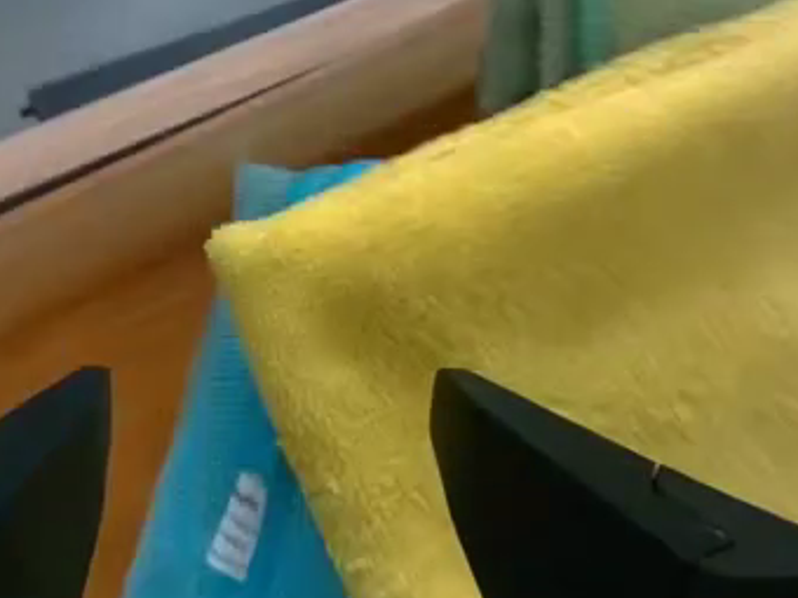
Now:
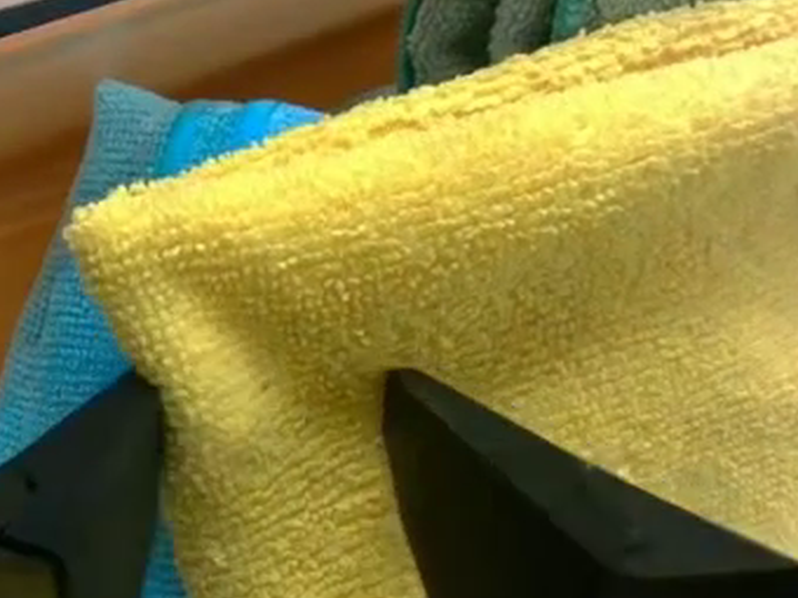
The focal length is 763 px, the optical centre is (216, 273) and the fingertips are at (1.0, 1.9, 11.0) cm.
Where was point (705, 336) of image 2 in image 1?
[741, 289]
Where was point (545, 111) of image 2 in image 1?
[562, 125]
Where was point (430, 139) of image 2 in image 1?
[473, 160]
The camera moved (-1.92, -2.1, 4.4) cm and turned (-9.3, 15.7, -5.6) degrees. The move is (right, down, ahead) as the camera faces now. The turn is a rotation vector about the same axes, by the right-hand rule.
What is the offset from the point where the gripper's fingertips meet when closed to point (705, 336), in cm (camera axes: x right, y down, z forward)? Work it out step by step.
In image 1: (741, 289)
Lens distortion: small
Corrected for the turn = (741, 289) rotated by (9.3, -15.7, 5.6) degrees = (480, 205)
Disparity in x = 480 - 705 = -225 px
Pixels from centre = 480 - 216 = 264 px
Depth = (focal length · move right - pixels from centre · move ahead) / disparity = (763 · (-1.92) - 264 · 4.4) / (-225) = (-1464.96 - 1161.6) / (-225) = -2626.56 / (-225) = 11.7 cm
Right of the camera = (x - centre x) · depth / focal length = (705 - 216) · 11.7 / 763 = 7.5 cm
Down from the camera = (y - centre y) · depth / focal length = (336 - 273) · 11.7 / 763 = 1.0 cm
From the fingertips = (right, down, depth) - fingertips = (7.5, 1.0, 11.7) - (1.0, 1.9, 11.0) = (6.5, -0.9, 0.7) cm
Between the fingers? no
